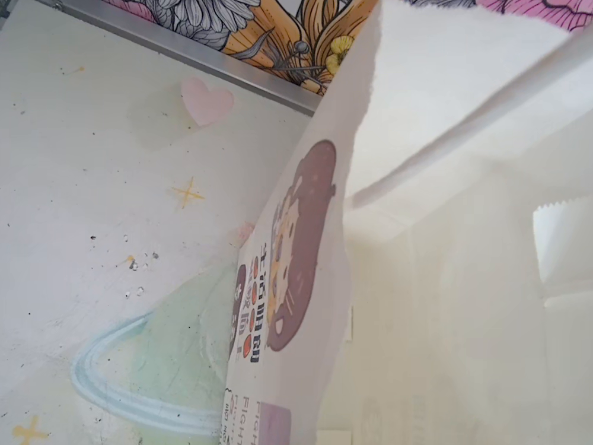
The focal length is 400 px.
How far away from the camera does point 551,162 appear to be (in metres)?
0.17

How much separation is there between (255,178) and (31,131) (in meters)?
0.20

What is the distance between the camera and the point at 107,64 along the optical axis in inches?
15.63

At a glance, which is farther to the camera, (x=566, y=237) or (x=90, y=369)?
(x=90, y=369)

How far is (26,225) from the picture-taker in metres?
0.33

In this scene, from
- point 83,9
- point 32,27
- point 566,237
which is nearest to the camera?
point 566,237

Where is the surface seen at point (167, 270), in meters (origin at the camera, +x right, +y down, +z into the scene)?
(-0.114, 0.041, 0.350)

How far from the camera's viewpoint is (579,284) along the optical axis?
0.15m

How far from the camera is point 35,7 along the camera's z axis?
39.7 centimetres

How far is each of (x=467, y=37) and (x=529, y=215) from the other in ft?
0.27

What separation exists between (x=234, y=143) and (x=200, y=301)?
15.0cm

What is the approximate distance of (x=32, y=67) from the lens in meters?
0.38

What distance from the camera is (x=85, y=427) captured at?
0.30m

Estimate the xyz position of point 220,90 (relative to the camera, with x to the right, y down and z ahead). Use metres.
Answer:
(-0.077, -0.123, 0.419)

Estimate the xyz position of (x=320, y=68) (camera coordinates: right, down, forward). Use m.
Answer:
(0.025, -0.150, 0.438)

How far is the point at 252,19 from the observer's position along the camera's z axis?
1.344 ft

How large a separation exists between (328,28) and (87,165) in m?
0.25

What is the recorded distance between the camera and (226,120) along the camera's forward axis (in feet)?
1.34

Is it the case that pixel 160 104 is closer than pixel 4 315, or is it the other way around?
pixel 4 315

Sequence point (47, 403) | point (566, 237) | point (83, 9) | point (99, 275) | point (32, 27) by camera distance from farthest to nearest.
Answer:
point (83, 9) → point (32, 27) → point (99, 275) → point (47, 403) → point (566, 237)

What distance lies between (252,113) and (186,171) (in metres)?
0.09

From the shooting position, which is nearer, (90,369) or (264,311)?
(264,311)
